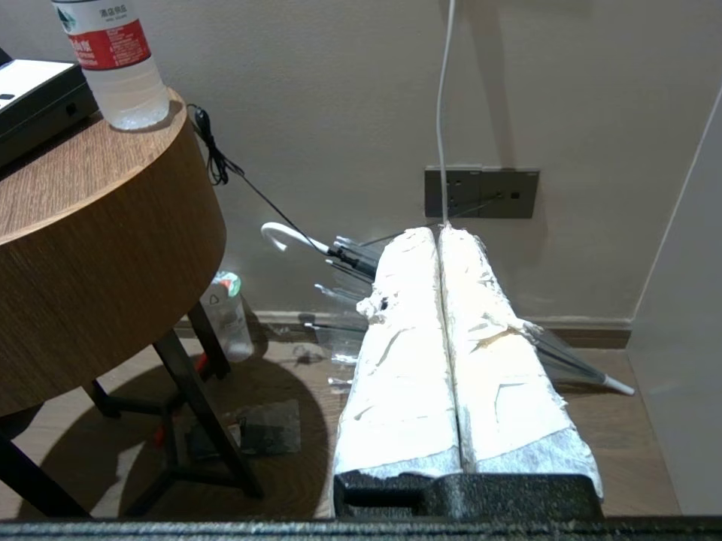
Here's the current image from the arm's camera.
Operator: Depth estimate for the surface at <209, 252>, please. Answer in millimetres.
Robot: About 531 mm.
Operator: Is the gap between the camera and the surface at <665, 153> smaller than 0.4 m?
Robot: No.
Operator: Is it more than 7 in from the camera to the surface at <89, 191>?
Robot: Yes.
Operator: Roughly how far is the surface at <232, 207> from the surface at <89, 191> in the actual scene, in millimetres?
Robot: About 450 mm.
